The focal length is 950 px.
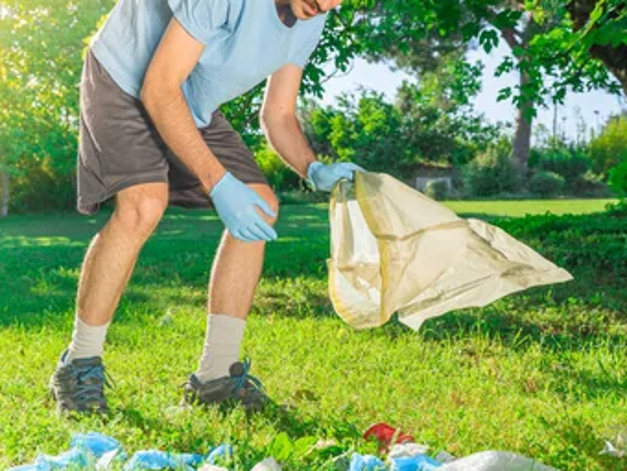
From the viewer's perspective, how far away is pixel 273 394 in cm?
360

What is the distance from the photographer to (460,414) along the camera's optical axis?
3.22m

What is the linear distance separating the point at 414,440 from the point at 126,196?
3.99ft

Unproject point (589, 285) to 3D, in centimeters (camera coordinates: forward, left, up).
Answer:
(632, -185, -33)

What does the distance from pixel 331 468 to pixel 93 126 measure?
145cm

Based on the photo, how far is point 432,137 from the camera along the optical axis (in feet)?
65.7

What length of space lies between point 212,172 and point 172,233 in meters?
9.71

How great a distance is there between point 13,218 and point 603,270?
44.4 ft

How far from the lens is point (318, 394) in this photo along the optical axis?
11.7 feet

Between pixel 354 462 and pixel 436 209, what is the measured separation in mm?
1001

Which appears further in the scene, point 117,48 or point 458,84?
point 458,84

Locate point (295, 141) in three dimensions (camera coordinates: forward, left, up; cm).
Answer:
(352, 6, 35)

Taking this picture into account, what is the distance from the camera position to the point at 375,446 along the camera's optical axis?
2.75 m

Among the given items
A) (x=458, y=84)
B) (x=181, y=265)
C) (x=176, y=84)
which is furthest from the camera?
(x=458, y=84)

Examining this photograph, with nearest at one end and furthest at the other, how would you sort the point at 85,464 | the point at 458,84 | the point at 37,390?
the point at 85,464 < the point at 37,390 < the point at 458,84

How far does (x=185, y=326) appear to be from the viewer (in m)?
5.22

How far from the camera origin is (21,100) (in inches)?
686

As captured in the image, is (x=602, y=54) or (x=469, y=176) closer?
(x=602, y=54)

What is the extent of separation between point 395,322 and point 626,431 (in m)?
2.55

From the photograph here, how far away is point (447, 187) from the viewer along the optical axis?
19189 millimetres

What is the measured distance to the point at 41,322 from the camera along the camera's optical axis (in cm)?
532

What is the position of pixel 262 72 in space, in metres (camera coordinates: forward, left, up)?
(3.28, 0.18, 0.57)
